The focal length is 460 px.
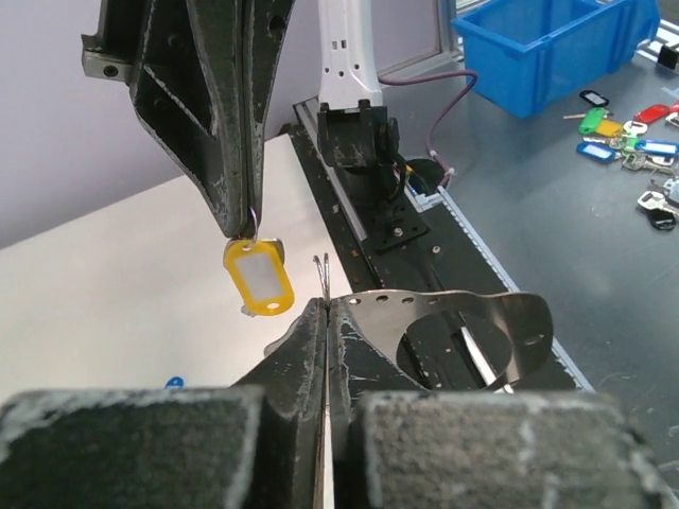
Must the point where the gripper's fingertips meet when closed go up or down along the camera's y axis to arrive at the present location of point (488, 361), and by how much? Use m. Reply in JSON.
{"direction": "down", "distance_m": 0.085}

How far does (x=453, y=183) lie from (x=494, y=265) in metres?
0.15

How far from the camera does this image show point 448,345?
1.522 ft

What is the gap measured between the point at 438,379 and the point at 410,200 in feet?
0.81

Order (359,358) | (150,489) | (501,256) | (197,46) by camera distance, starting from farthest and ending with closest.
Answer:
(501,256) → (197,46) → (359,358) → (150,489)

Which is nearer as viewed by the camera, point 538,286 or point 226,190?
point 226,190

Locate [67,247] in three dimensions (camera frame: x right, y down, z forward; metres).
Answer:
(-0.451, -0.011, 0.745)

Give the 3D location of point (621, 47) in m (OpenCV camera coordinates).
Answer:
(0.396, -0.292, 0.641)

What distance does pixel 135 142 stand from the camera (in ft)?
2.62

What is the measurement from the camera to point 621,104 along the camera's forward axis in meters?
0.62

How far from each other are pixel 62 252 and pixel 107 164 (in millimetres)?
178

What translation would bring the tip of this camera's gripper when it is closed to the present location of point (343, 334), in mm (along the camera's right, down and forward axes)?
(4, 1, -39)

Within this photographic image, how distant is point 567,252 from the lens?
49.5 centimetres

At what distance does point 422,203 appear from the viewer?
0.60 meters

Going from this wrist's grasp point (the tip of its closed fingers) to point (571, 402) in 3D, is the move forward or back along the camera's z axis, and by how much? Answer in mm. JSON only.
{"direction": "back", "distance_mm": 116}

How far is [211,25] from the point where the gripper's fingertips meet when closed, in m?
0.11

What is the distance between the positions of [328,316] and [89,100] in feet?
2.53

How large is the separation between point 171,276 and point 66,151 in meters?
0.34

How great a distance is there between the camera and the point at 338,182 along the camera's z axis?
66.6 centimetres

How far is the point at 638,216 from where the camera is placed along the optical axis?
19.79 inches

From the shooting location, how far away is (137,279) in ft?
2.14

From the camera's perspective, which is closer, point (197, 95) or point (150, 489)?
point (150, 489)

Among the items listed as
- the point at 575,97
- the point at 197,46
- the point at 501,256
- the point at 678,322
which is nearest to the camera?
the point at 197,46

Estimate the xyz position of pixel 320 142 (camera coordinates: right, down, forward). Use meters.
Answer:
(-0.022, -0.129, 0.528)

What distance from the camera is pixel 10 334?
64.5 cm

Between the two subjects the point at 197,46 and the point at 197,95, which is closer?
the point at 197,46

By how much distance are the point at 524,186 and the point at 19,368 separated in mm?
703
